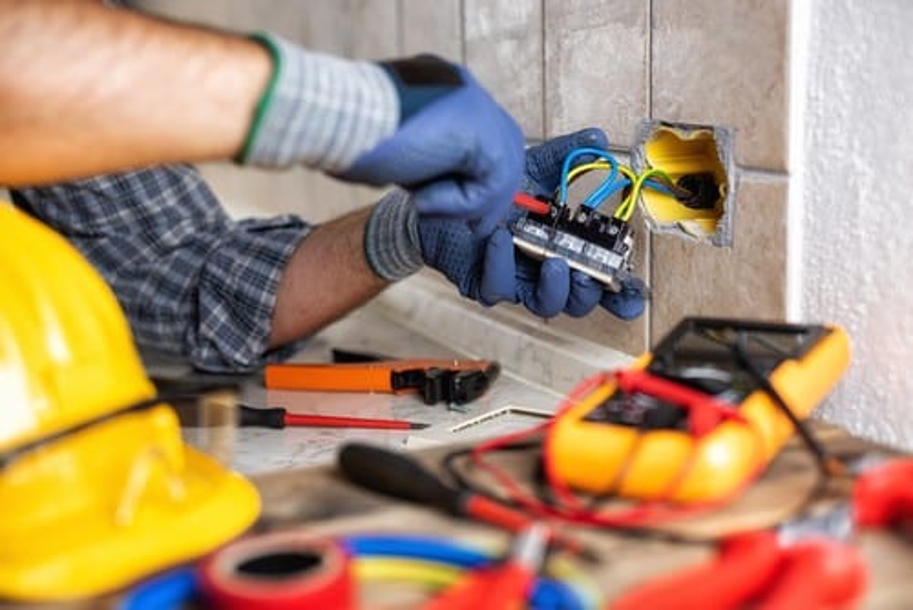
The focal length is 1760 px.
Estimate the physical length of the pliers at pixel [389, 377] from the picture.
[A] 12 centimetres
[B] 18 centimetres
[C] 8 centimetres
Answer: [B] 18 centimetres
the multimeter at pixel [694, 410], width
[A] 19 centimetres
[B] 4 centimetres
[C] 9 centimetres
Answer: [C] 9 centimetres
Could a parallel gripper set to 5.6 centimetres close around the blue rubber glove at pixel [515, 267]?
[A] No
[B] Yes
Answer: [A] No
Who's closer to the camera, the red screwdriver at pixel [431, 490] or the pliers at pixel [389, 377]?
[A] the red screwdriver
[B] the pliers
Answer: [A] the red screwdriver
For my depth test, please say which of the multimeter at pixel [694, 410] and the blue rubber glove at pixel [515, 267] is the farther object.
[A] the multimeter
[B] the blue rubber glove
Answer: [B] the blue rubber glove
